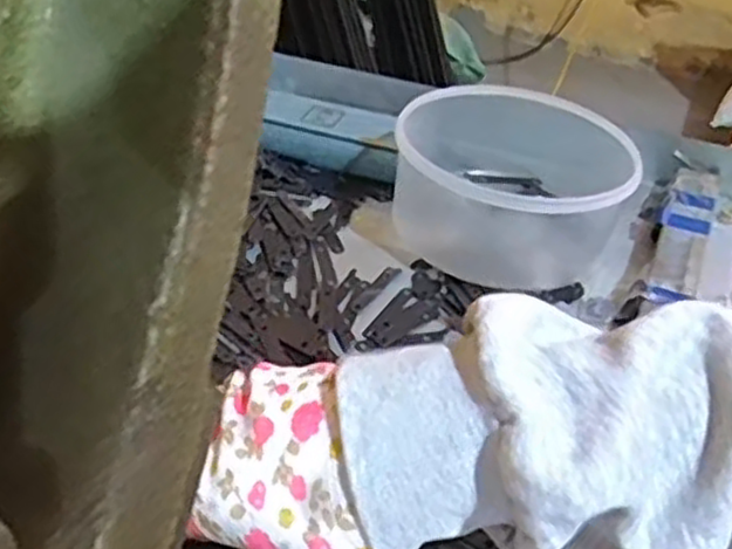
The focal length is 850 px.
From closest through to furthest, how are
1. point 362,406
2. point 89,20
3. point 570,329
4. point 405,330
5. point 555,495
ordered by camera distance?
point 89,20
point 555,495
point 362,406
point 570,329
point 405,330

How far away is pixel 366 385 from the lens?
29.5 cm

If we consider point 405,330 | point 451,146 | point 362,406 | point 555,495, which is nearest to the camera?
point 555,495

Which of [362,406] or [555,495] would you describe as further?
[362,406]

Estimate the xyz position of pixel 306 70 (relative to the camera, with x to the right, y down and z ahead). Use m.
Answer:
(-0.048, -0.164, 0.686)

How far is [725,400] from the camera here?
0.277 m

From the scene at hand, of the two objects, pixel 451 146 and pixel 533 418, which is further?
pixel 451 146

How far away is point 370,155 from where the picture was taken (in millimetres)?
606

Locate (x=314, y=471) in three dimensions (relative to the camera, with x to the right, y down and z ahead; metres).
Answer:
(-0.017, 0.067, 0.288)

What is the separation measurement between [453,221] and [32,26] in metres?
0.442

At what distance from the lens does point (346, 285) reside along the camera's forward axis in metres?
0.513

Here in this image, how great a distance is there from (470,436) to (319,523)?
2.34 inches

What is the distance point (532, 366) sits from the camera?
11.41 inches

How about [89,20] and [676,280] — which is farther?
[676,280]

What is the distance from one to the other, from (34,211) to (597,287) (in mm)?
448

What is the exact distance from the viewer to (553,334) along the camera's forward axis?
12.75 inches

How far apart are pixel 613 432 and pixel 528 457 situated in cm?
2.9

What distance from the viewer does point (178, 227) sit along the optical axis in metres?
0.110

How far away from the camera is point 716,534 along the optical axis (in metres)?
0.268

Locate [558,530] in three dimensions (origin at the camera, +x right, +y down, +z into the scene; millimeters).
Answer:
(59, 78, 259)

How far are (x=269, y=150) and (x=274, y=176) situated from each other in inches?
0.99

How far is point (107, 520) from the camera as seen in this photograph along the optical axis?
0.366 feet

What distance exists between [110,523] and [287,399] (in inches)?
7.95
